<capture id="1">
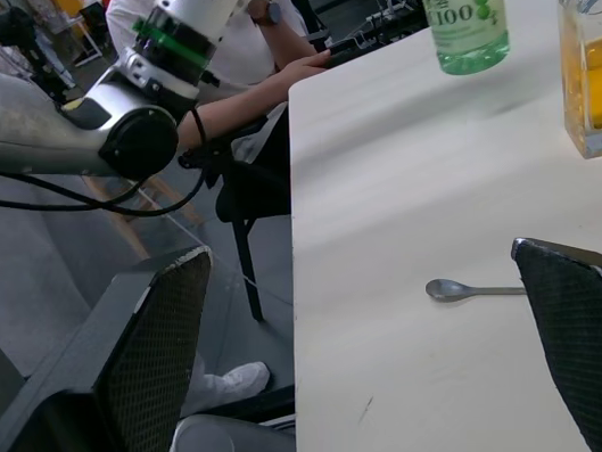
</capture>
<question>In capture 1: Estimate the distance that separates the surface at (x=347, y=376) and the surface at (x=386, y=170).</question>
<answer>208 mm</answer>
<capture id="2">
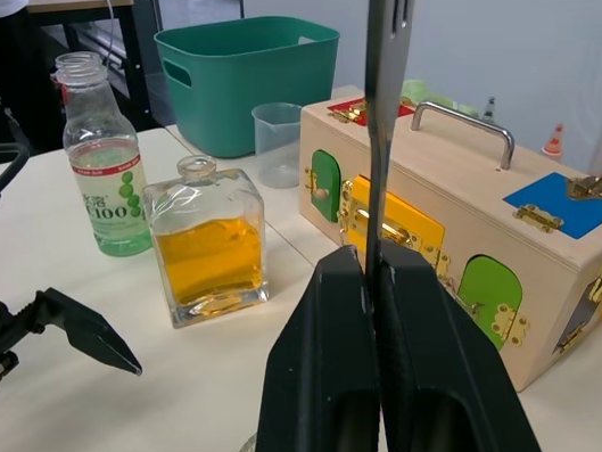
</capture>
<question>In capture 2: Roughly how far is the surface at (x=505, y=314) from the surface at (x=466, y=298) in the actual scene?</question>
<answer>34 mm</answer>
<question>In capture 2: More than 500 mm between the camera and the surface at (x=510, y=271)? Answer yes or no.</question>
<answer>No</answer>
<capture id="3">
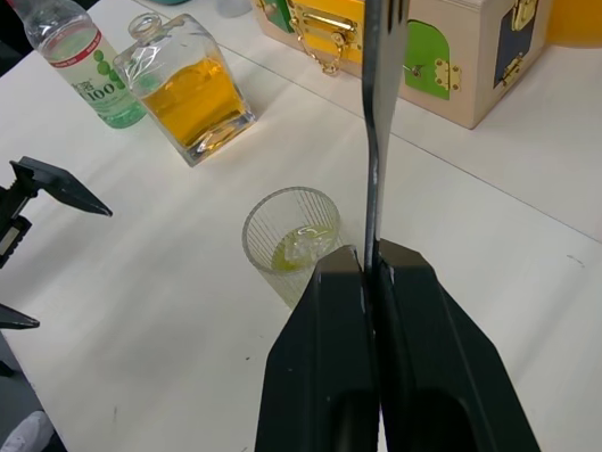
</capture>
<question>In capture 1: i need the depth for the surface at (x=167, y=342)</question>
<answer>77 mm</answer>
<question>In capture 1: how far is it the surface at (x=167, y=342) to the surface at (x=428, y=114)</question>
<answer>426 mm</answer>
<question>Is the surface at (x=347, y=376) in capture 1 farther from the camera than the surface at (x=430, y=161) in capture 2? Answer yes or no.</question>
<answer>No</answer>
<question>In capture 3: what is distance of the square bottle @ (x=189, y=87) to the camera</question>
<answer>420 mm</answer>
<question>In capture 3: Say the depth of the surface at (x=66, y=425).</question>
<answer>363 mm</answer>
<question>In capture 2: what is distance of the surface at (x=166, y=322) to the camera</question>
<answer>394 mm</answer>
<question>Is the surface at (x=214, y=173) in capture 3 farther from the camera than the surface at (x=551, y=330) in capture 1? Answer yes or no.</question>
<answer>Yes</answer>
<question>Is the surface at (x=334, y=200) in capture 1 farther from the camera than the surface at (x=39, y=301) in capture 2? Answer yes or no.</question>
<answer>Yes</answer>
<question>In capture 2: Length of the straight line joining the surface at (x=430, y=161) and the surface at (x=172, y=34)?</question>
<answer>463 mm</answer>
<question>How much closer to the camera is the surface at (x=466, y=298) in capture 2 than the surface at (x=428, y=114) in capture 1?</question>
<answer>104 mm</answer>
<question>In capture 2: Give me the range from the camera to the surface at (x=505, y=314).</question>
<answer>319 mm</answer>
